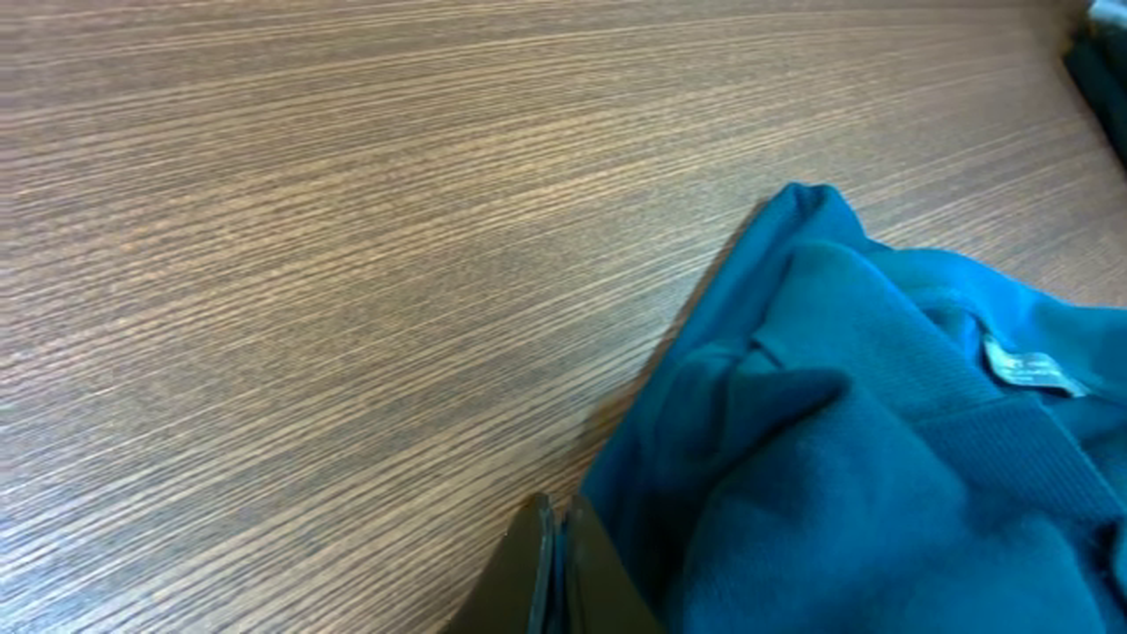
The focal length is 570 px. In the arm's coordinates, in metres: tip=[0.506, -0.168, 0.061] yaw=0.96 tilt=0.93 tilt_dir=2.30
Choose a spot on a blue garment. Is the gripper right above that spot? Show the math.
Blue garment: pixel (842, 486)
Spot straight below the gripper: (485, 545)
Offset right in the image ≈ 0.090 m
Offset up in the image ≈ 0.015 m
Image right, in the arm's axes = (cos(yaw), sin(yaw)) = (cos(0.96), sin(0.96)) = (0.574, 0.819)
Image up, in the arm's axes = (-sin(yaw), cos(yaw)) = (-0.819, 0.574)
Move = offset right × image right + offset up × image up = 0.090 × (0.574, 0.819) + 0.015 × (-0.819, 0.574) = (0.039, 0.082) m
Target = tip + move = (0.506, -0.168) + (0.039, 0.082) = (0.545, -0.086) m
Length of the move = √(0.039² + 0.082²) = 0.091 m
Lined up (within 0.02 m)? 0.091 ≥ 0.02, so no
